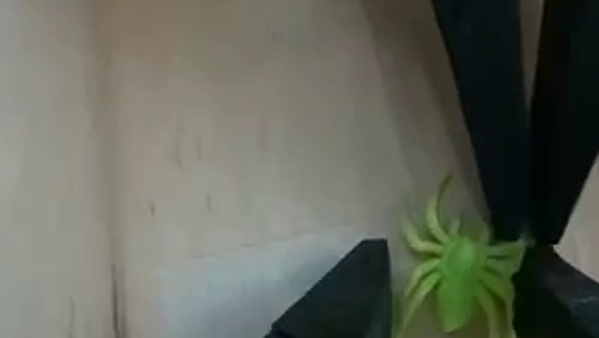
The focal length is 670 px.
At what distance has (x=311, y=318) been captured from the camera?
7.9cm

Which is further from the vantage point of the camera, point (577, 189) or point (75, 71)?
point (75, 71)

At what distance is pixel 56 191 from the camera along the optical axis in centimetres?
11.5

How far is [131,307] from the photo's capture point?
10.9 cm

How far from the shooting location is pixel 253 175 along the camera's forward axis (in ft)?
0.375

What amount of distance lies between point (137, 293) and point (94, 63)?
4.0cm

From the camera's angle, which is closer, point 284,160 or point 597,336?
point 597,336

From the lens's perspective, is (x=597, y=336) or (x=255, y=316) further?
(x=255, y=316)

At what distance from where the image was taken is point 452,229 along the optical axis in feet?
0.360

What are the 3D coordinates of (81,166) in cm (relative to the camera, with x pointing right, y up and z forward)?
(-3.5, 0.0, 11.6)

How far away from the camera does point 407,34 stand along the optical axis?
120 millimetres

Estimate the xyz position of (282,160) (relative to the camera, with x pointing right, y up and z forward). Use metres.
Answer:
(-0.002, 0.001, 0.115)

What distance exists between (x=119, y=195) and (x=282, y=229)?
0.027 m

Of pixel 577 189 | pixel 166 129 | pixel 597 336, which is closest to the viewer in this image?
pixel 597 336

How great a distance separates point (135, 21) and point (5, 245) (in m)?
0.043

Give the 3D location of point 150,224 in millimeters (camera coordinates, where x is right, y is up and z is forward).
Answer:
(-23, -9, 113)

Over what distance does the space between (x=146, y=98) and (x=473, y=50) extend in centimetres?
5.7

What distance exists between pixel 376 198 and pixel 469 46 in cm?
3.2

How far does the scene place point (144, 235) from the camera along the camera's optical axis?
0.369 feet

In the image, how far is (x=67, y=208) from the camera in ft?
0.375

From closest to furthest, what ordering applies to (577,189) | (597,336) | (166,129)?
(597,336)
(577,189)
(166,129)

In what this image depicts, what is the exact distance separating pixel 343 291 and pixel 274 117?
40mm

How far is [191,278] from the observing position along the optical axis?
0.110 m
